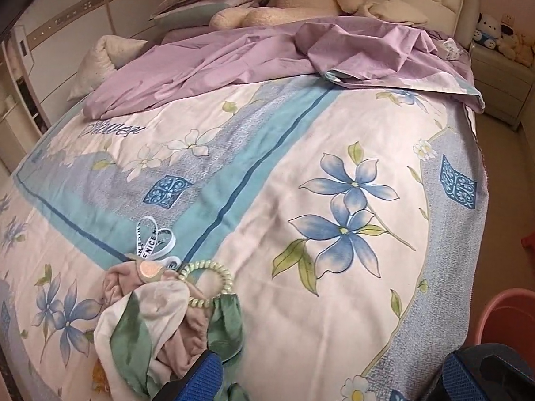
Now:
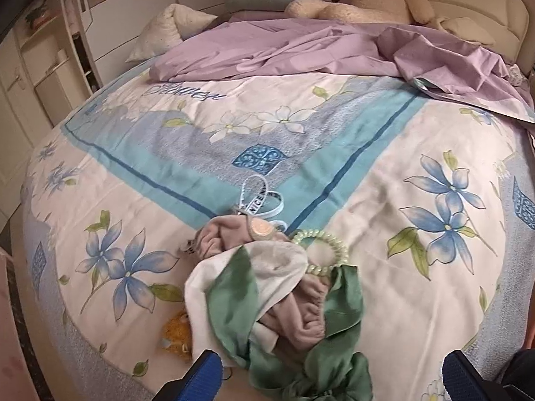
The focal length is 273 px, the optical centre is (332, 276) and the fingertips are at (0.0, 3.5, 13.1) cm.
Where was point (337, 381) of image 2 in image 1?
out of view
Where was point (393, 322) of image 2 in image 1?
[278, 346]
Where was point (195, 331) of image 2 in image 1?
[107, 373]
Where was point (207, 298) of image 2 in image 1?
[110, 343]
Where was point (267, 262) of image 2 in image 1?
[151, 305]
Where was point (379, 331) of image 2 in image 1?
[263, 357]
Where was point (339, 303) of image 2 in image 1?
[223, 333]
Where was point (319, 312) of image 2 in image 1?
[202, 346]
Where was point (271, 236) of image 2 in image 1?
[159, 276]
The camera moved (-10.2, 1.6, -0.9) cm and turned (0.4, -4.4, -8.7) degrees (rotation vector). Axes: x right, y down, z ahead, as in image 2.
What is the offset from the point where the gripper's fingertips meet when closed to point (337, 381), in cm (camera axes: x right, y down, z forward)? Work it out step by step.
Match in image 1: out of view, so can't triangulate
Depth ≈ 20.0 cm
Right of the camera ≈ 0.3 cm
Down from the camera ≈ 8.1 cm
Offset = (right, down, depth) - fingertips = (0.3, 8.1, 20.0) - (0.0, 3.5, 13.1) = (0.3, 4.6, 6.9) cm
Between the fingers? no
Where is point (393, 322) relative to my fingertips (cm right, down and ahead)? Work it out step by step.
Match in image 1: (278, 346)
Lens distortion: small
With the camera's turn undone = (278, 346) rotated by (-0.4, 4.4, 8.7) degrees = (289, 340)
Shift in x = 289 - 393 = -104 px
Pixels from centre = 289 - 332 = -43 px
Depth = (focal length · move right - pixels from centre · move ahead) / shift = (273 · (-10.2) - (-43) · (-0.9)) / (-104) = (-2784.6 - 38.7) / (-104) = -2823.3 / (-104) = 27.1 cm
Right of the camera ≈ 6.2 cm
Down from the camera ≈ 4.7 cm
Offset = (right, down, depth) - fingertips = (6.2, 4.7, 27.1) - (0.0, 3.5, 13.1) = (6.2, 1.2, 14.0) cm
Between the fingers? no
